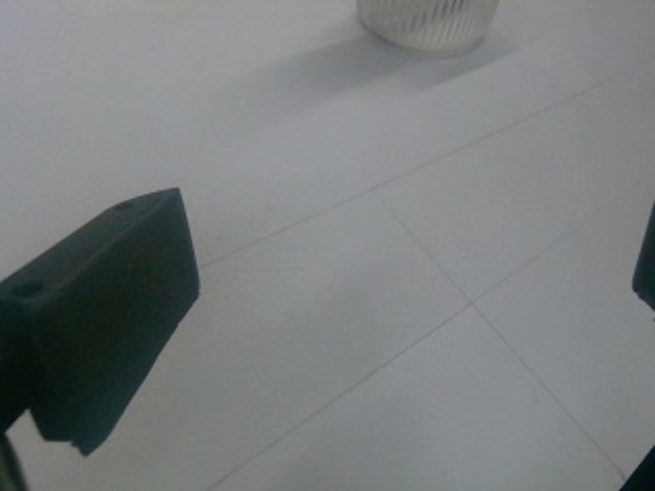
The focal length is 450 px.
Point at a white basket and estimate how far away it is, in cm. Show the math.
Location: (443, 25)
Endpoints: (365, 26), (488, 26)
Size in the image = 488 − 365 = 123 px
True size ≈ 10.4 cm
Depth = focal length × true size ÷ size in the image = 450 × 10.4 ÷ 123 = 38.0 cm
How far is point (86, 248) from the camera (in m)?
0.063
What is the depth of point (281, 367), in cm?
20.4
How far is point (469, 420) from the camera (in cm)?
20.7
